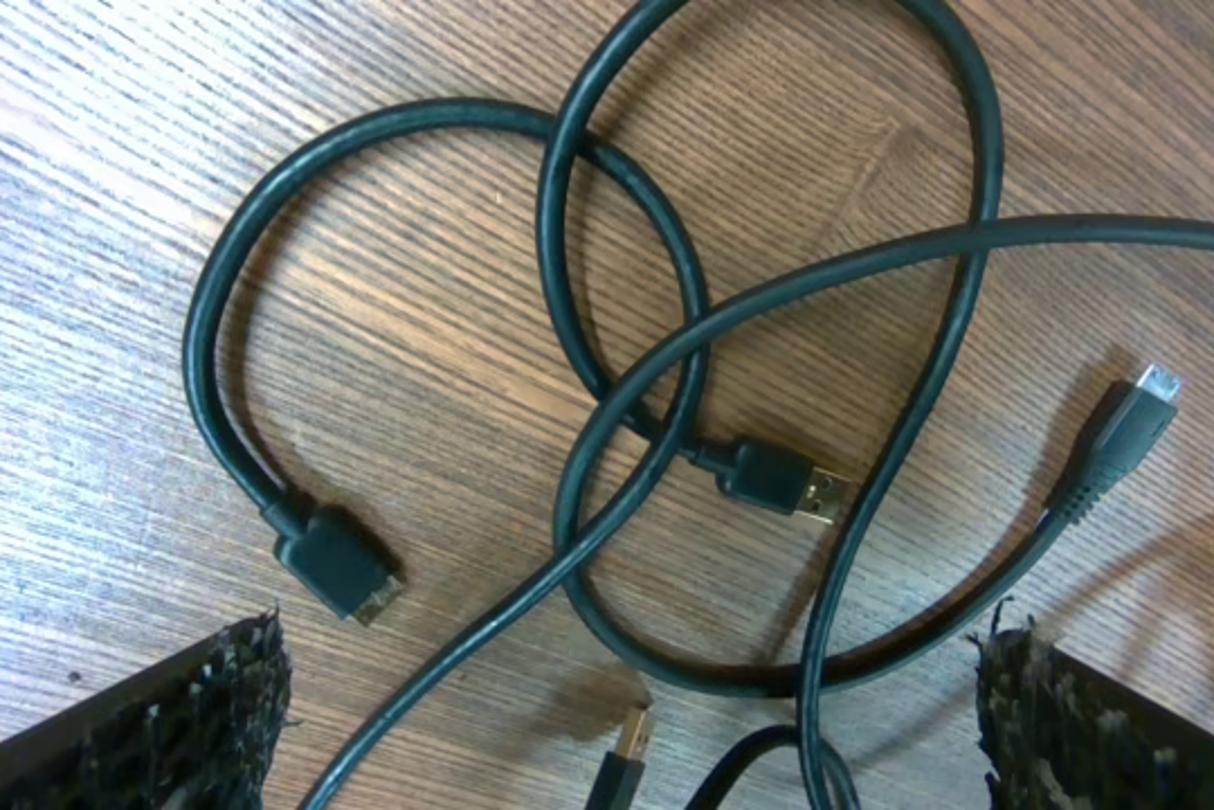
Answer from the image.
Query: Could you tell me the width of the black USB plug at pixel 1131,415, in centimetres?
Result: 1.5 cm
